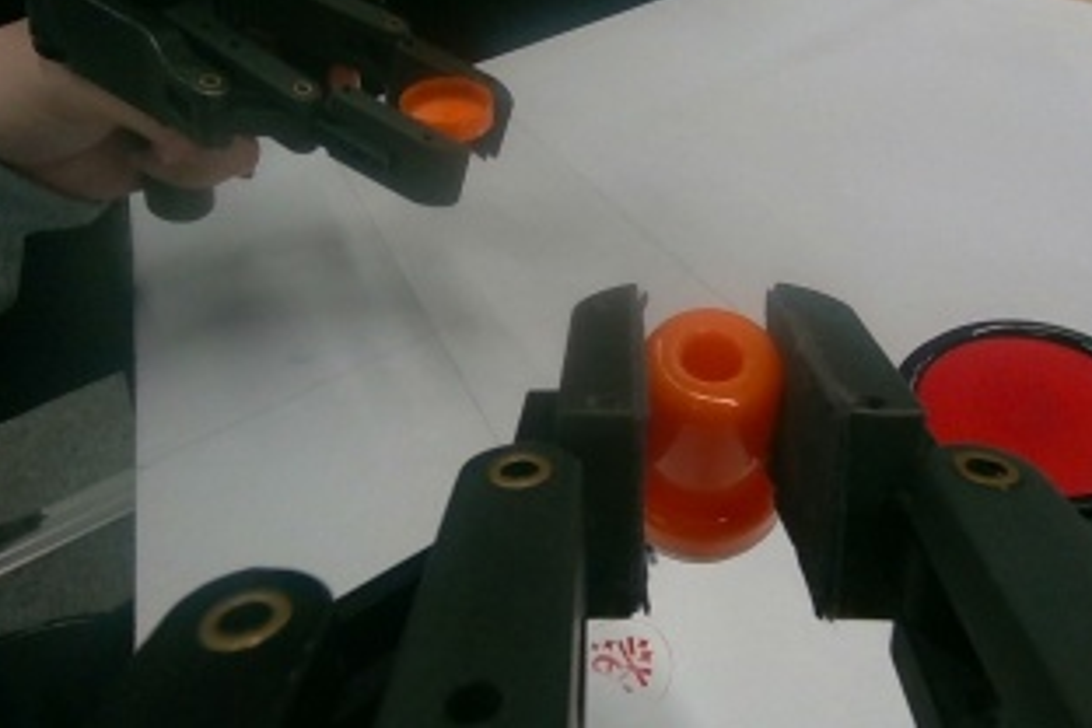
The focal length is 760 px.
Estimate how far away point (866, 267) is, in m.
0.270
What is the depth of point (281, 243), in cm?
34.9
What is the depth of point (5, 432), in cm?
136.3
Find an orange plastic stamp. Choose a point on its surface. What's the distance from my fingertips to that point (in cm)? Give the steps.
Where the fingertips would meet: at (699, 351), depth ≈ 11.2 cm
Orange plastic stamp: at (715, 369), depth ≈ 8.8 cm
Ahead = object depth − fingertip depth = 8.8 − 11.2 = -2.4 cm
Right of the fingertips ≈ 0.0 cm
Down from the fingertips ≈ 0.1 cm
Distance = √(ahead² + right² + down²) = √((-2.4)² + 0.0² + 0.1²) = 2.4 cm
